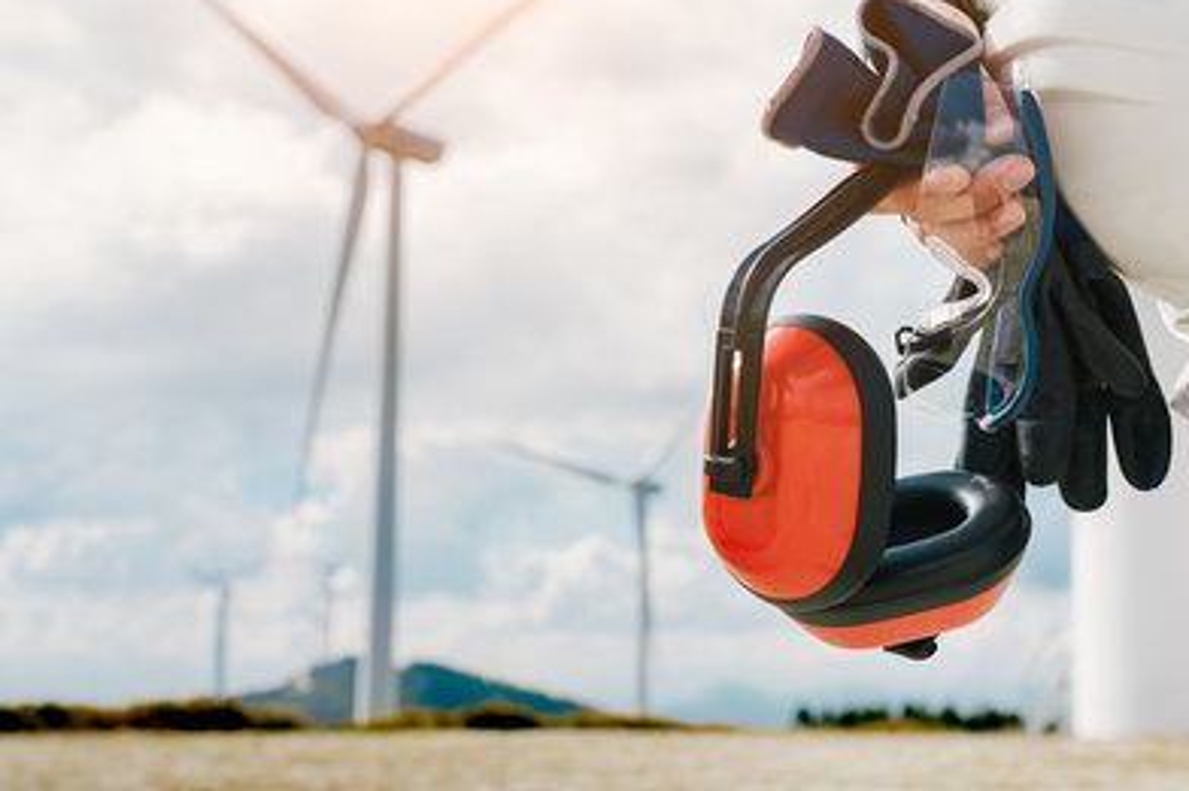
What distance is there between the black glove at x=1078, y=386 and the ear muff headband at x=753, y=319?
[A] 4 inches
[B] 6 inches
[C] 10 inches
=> B
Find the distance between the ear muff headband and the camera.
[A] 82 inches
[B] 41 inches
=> B
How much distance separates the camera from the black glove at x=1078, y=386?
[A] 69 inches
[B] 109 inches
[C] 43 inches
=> C
